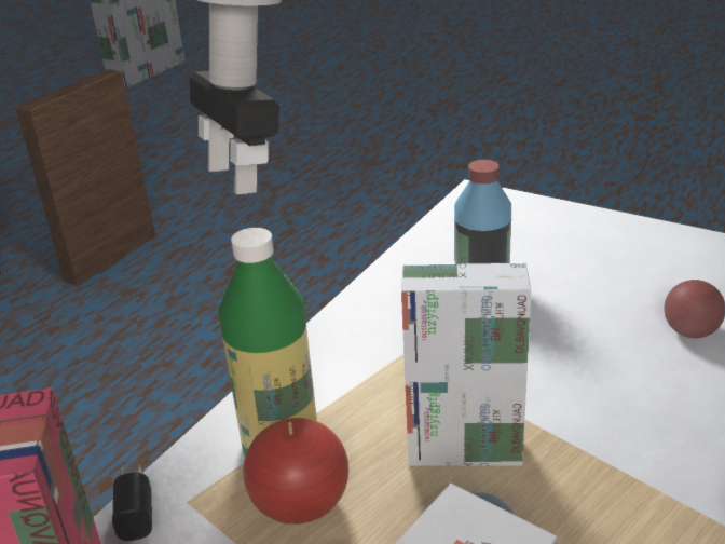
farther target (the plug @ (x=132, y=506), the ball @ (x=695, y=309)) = the ball
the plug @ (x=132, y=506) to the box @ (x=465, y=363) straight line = 0.274 meters
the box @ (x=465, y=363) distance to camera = 0.671 meters
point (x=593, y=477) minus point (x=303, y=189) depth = -1.893 meters
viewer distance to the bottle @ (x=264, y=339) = 0.667 meters
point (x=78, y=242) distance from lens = 2.174 meters
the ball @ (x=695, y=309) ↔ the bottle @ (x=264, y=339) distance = 0.416 meters
